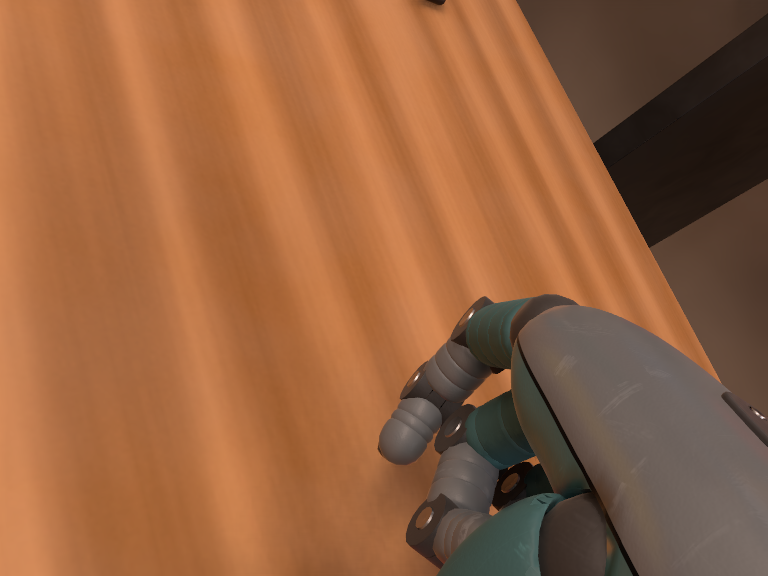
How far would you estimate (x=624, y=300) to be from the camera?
388 mm

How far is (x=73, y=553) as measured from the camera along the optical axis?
15.2 cm

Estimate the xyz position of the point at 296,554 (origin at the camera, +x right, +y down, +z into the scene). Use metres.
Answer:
(-0.024, 0.073, 0.186)

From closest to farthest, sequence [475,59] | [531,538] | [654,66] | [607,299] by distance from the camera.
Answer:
1. [531,538]
2. [607,299]
3. [475,59]
4. [654,66]

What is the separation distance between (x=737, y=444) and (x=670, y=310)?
0.356m

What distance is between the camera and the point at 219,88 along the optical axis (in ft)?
0.844

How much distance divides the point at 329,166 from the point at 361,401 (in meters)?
0.101

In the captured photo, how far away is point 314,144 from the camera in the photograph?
10.92 inches

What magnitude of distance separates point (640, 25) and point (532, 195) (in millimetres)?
1170

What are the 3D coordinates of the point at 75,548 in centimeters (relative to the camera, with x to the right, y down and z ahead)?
(-6.9, 5.9, 15.3)

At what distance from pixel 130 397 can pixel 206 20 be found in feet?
0.542

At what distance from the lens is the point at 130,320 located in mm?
188

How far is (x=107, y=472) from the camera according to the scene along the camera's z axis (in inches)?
6.50

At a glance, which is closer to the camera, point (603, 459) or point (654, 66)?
point (603, 459)

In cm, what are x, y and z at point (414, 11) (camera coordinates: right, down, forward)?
(1.8, -16.1, 39.6)

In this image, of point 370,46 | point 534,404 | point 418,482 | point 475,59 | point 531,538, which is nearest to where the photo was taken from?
point 531,538

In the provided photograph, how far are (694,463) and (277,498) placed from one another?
0.426 feet

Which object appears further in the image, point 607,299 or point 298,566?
point 607,299

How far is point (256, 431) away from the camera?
19.6 centimetres

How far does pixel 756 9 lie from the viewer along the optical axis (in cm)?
120.8

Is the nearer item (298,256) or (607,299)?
(298,256)

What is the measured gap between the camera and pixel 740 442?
9.1cm

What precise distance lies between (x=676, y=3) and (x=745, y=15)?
5.33 inches
